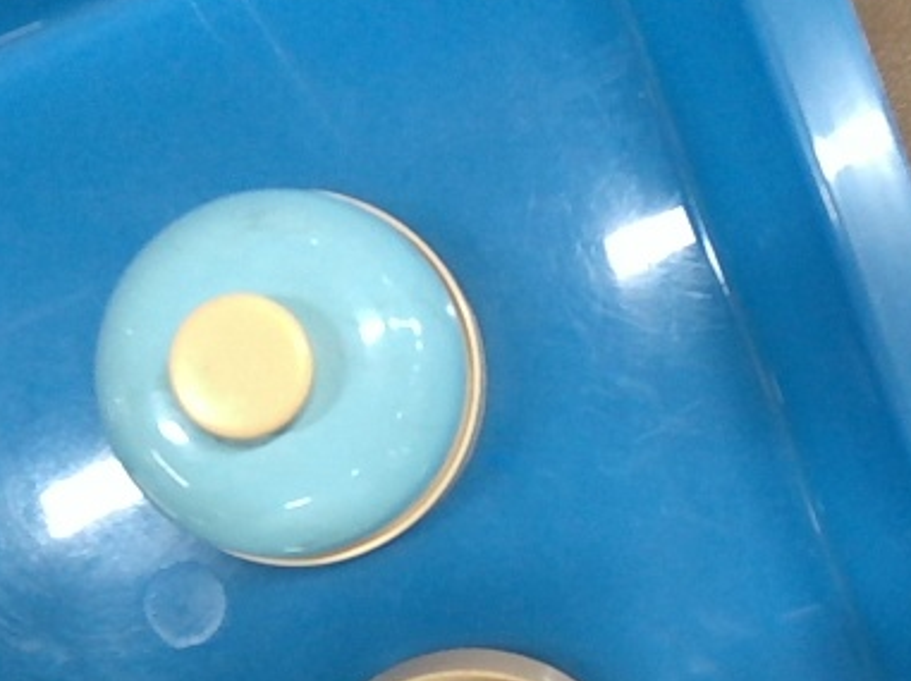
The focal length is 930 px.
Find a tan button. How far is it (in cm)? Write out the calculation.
Pixel: (242, 364)
Edge pixels: (240, 295), (240, 440)
Apparent span = 440 - 295 = 145 px
True span ~ 2.0 cm
Distance = focal length * true span / apparent span = 930 * 2.0 / 145 = 12.8 cm
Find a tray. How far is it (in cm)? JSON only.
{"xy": [737, 502], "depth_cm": 16.8}
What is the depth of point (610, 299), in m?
0.168
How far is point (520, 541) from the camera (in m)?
0.171
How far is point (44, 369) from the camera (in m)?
0.173
